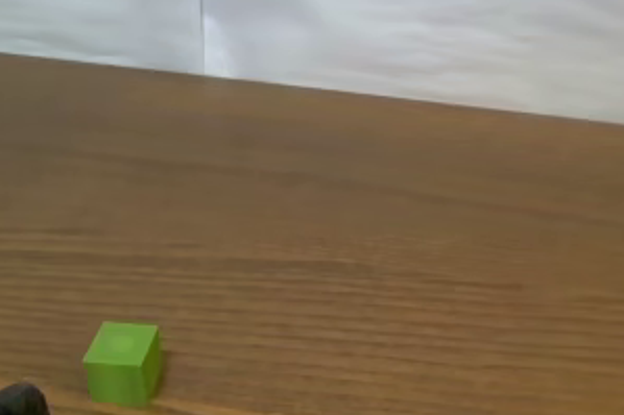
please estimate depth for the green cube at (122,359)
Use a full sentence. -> Along the camera's viewing axis, the green cube at (122,359) is 30.6 centimetres out.
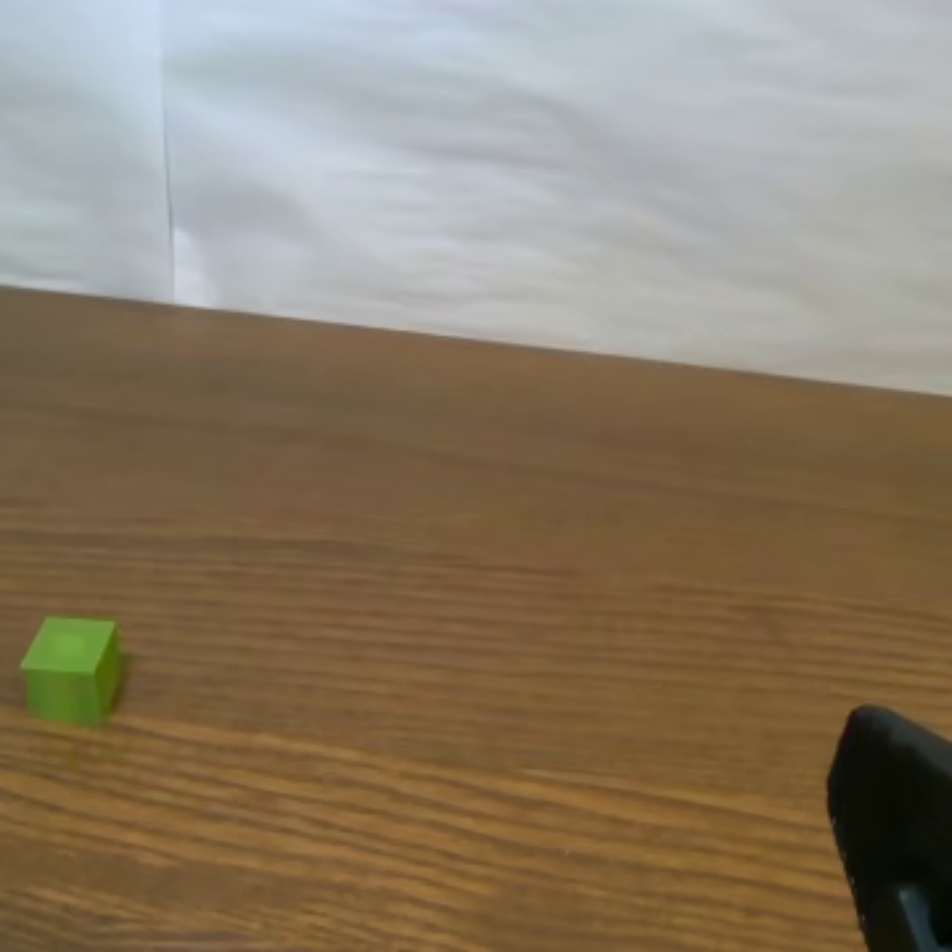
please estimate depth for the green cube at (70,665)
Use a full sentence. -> Along the camera's viewing axis, the green cube at (70,665) is 30.6 centimetres out.
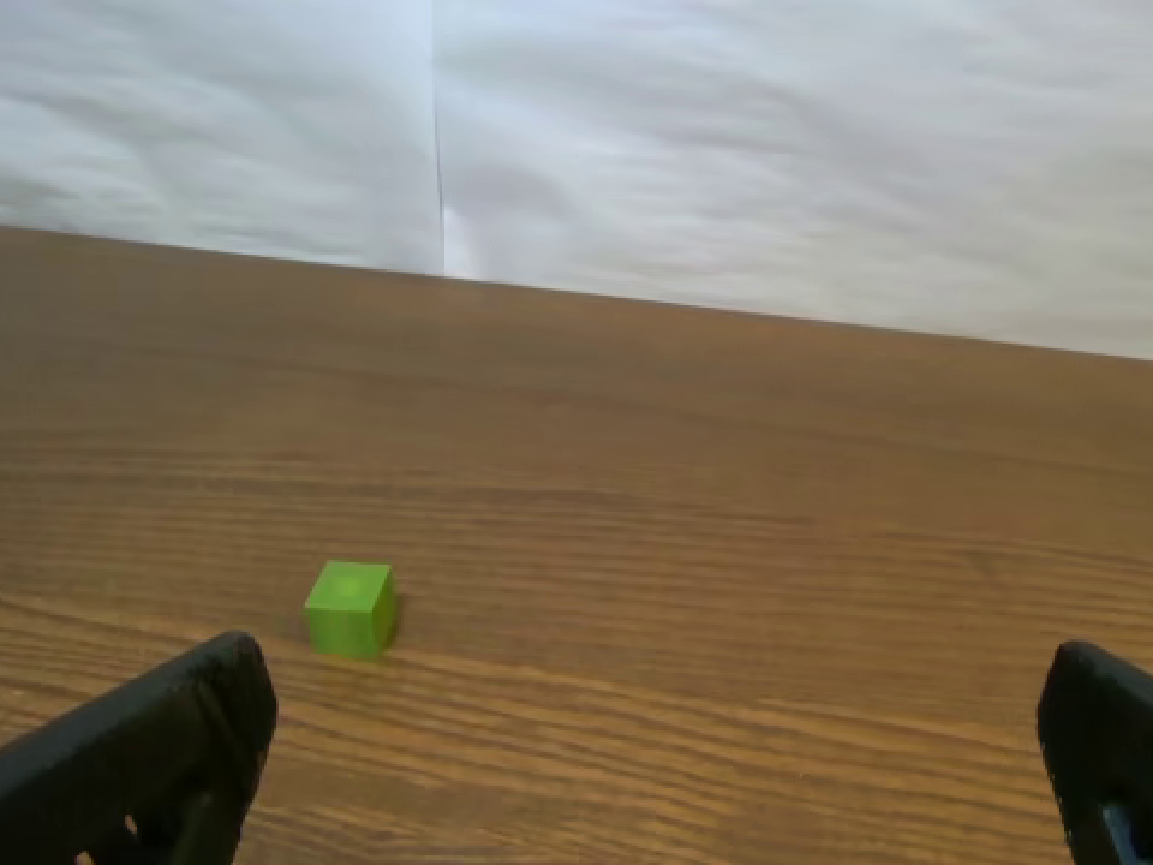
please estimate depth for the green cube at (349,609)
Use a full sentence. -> Along the camera's viewing axis, the green cube at (349,609) is 30.6 centimetres out.
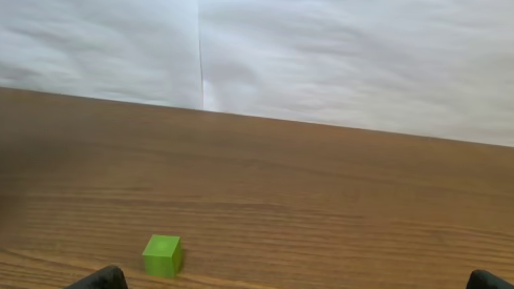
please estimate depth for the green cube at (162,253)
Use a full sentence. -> Along the camera's viewing axis, the green cube at (162,253) is 30.7 centimetres out.
